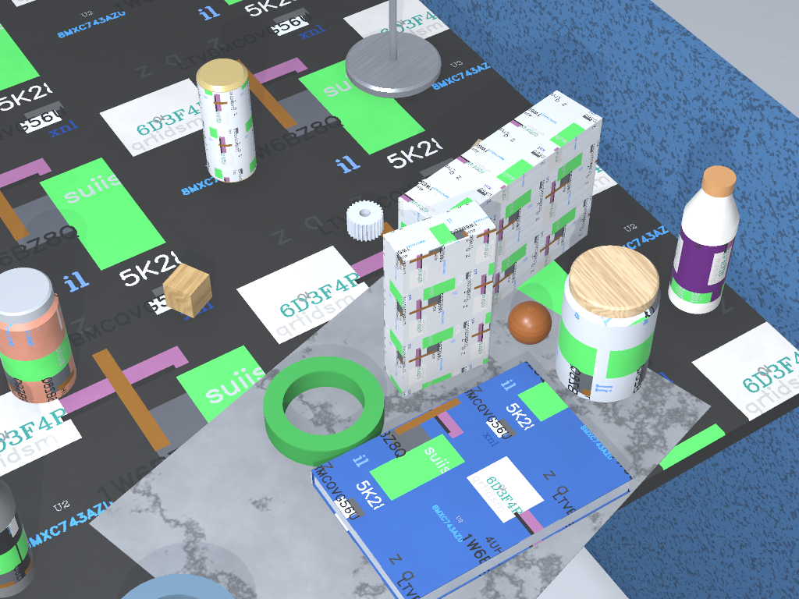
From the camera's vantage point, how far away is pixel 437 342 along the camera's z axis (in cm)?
137.6

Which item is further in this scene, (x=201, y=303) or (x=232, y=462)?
(x=201, y=303)

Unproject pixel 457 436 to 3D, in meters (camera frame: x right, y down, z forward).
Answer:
(0.053, 0.124, 1.353)

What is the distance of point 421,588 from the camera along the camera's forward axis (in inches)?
49.06

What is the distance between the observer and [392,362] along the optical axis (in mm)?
1401

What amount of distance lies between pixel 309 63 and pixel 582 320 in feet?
1.898

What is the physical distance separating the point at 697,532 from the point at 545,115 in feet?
2.612

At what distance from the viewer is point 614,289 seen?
132.2 cm

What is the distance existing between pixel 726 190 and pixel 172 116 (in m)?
0.647

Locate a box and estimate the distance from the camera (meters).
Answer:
[438,296], 1.329 meters

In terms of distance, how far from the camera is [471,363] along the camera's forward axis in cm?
142.7

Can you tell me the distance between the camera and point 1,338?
52.65 inches

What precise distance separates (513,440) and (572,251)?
0.890ft

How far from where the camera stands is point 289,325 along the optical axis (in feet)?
4.830

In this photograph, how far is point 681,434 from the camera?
1380 mm

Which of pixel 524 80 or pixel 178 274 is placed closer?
pixel 178 274

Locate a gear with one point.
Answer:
[364,221]

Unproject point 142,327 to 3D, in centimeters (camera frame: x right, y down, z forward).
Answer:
(-25.4, 2.8, 147.0)

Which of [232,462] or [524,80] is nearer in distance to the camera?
[232,462]
